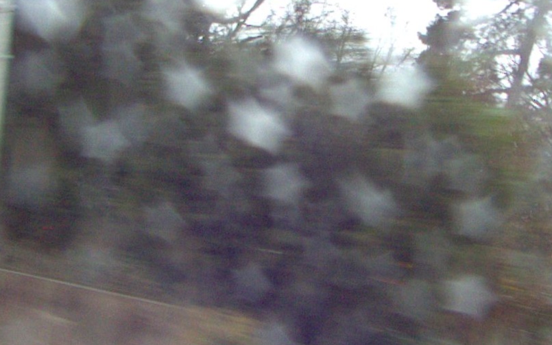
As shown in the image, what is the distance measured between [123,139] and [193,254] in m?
4.28

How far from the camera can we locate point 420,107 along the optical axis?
18.6ft

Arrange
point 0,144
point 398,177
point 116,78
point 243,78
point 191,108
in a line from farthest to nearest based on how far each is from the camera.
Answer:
1. point 116,78
2. point 0,144
3. point 191,108
4. point 243,78
5. point 398,177

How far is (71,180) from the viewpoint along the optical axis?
8.82 m

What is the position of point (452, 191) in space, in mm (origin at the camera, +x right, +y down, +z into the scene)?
(1559, 168, 5994)

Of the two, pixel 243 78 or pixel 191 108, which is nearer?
pixel 243 78

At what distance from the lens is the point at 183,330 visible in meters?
4.90

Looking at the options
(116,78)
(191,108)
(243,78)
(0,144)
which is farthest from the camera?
(116,78)

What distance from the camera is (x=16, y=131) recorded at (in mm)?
8967

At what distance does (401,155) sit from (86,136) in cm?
555

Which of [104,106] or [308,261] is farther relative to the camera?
[104,106]

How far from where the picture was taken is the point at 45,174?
31.3 feet

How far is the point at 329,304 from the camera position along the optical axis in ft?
19.1

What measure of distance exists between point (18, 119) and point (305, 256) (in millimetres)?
5707

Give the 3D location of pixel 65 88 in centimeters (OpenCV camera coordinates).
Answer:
(-300, -114, 983)

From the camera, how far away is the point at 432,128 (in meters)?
6.03

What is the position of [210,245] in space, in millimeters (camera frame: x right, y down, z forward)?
(-599, 653, 6220)

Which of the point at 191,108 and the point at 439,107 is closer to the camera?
the point at 439,107

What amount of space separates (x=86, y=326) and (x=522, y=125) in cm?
471

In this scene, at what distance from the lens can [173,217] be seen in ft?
21.4

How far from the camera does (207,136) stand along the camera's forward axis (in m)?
6.30

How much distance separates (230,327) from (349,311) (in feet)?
3.84

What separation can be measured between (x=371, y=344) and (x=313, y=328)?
567 mm
